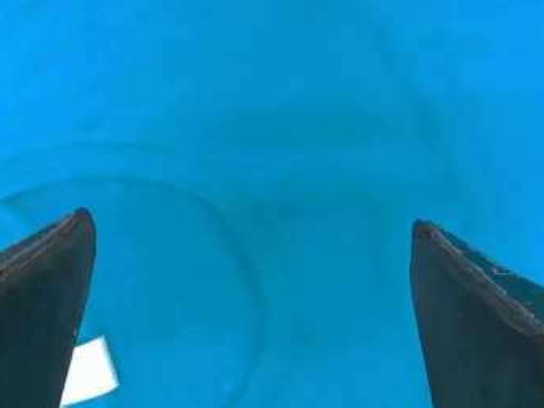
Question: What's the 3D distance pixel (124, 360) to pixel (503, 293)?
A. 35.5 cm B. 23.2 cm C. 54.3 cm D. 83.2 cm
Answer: B.

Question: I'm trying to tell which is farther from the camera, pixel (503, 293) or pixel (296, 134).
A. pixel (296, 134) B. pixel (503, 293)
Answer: A.

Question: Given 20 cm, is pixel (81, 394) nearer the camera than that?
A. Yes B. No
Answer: B.

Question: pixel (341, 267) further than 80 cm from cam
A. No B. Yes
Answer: A.

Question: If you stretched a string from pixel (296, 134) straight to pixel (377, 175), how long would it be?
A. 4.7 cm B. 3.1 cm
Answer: A.

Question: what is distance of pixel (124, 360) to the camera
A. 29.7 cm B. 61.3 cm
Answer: A.

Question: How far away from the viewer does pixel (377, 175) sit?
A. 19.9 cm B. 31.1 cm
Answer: B.

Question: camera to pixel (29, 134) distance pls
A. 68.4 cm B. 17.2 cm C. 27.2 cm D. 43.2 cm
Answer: C.

